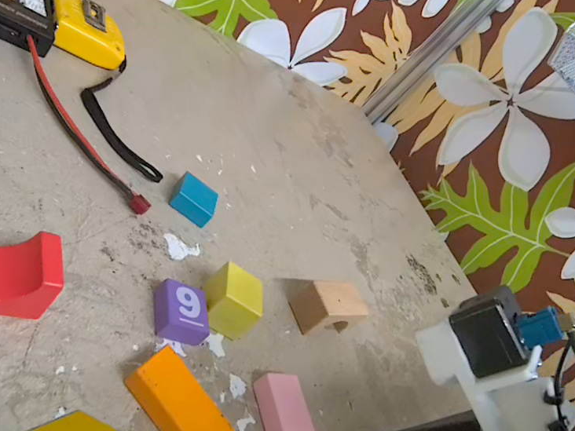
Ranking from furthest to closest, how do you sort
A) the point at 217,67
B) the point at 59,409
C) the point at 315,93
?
the point at 315,93, the point at 217,67, the point at 59,409

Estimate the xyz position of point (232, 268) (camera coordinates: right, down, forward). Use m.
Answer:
(-0.036, 0.032, 0.340)

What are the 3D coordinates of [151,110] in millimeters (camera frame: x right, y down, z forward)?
(-114, -82, 445)

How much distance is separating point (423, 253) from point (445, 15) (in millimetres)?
410

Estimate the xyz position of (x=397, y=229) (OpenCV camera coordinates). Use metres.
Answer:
(0.145, 0.018, 0.696)

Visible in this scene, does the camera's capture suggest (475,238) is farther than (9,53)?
Yes

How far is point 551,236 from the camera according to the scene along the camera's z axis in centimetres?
78.4

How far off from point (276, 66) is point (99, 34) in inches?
14.20

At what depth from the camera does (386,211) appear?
70.9cm

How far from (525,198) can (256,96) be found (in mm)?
454

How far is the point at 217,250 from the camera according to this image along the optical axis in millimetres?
394

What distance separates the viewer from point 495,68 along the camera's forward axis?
34.28 inches

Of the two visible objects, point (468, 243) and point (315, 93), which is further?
point (468, 243)

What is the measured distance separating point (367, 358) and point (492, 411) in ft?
0.719

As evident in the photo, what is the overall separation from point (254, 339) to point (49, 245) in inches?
6.27

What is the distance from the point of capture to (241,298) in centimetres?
33.1

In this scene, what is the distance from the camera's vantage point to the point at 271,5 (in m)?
0.720

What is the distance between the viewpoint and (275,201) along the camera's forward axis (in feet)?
1.660

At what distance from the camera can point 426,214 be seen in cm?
82.6

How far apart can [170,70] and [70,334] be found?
309 mm

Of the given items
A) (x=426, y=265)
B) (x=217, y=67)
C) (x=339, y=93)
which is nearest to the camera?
(x=217, y=67)

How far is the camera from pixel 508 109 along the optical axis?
2.782 ft

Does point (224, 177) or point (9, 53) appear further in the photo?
point (224, 177)
